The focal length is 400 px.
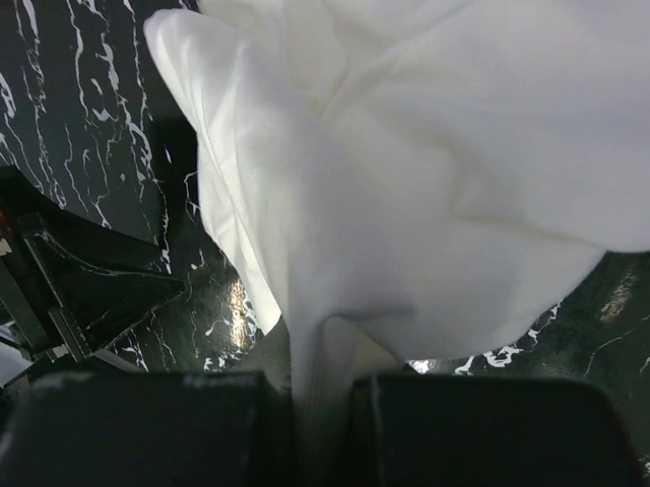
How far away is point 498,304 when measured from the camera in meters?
0.217

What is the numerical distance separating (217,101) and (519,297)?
0.620 ft

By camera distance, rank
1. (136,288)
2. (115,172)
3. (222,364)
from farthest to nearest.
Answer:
(222,364) > (115,172) > (136,288)

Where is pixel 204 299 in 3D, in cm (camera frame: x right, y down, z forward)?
(-10.9, 4.6, 34.8)

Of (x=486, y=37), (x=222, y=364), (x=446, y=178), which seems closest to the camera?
(x=486, y=37)

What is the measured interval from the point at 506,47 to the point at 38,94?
0.337m

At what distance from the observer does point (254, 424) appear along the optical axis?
3.4 cm

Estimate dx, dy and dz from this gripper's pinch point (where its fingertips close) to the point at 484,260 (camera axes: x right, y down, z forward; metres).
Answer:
(0.083, -0.013, 0.058)

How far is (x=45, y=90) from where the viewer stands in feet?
0.996

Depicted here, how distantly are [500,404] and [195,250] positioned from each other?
0.313 m

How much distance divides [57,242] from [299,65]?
16.4 cm

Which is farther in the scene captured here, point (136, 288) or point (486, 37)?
point (136, 288)

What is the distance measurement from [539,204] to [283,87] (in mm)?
140

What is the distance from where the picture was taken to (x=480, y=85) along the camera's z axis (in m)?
0.186

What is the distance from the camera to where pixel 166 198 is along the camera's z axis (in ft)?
1.004

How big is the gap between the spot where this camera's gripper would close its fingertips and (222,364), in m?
0.277

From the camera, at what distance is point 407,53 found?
0.191 metres

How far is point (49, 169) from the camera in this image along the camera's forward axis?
352 millimetres

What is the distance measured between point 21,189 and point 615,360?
14.67 inches

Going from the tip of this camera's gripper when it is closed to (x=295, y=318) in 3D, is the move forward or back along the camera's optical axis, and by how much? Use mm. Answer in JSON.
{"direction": "back", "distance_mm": 37}

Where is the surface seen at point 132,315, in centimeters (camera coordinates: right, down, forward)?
(-14.1, 4.8, 28.3)

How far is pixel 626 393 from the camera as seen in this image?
8.86 inches

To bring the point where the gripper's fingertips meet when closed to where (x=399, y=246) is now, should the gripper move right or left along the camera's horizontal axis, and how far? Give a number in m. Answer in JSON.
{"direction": "right", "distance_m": 0.038}

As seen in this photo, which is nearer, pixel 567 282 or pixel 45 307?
pixel 567 282

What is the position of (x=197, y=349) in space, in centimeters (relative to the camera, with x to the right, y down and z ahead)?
(-13.1, 10.1, 39.4)

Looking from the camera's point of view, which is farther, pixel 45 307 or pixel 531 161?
pixel 45 307

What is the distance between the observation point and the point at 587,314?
0.212 m
